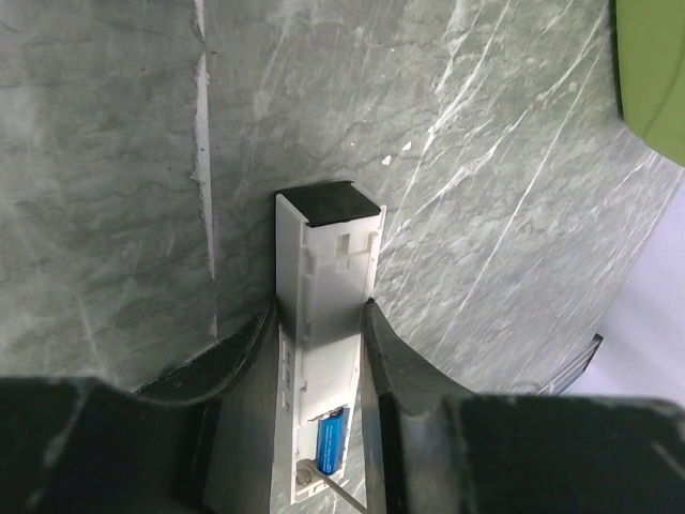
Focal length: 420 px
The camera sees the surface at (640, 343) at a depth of 24.8 inches.
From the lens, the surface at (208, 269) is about 5.0 inches away.
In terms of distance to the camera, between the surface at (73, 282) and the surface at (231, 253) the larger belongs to the surface at (231, 253).
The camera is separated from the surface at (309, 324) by 5.3 inches.
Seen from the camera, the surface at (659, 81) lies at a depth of 8.2 inches.
